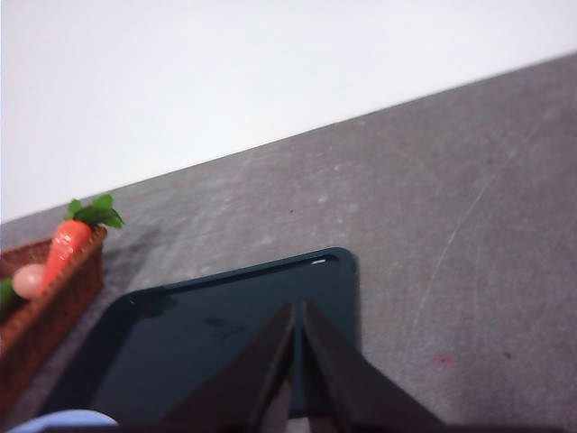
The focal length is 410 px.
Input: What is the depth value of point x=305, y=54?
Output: about 666 millimeters
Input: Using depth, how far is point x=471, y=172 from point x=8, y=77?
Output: about 804 millimeters
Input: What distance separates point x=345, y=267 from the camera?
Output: about 357 millimeters
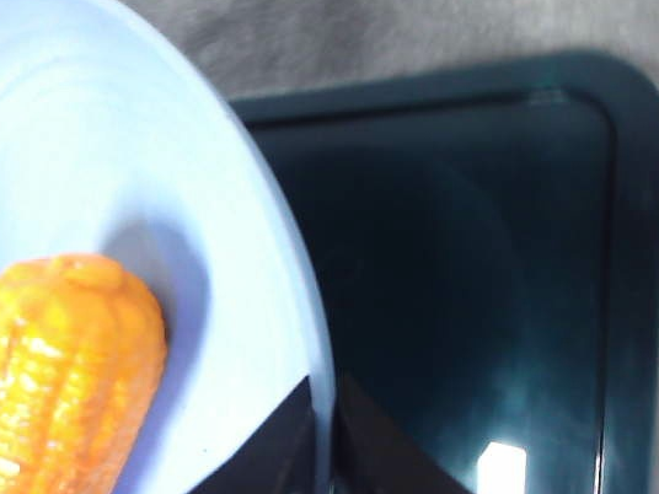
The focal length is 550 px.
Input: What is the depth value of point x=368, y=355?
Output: about 188 millimeters
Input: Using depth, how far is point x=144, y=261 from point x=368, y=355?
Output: about 80 millimeters
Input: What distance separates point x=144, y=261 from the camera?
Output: about 160 millimeters
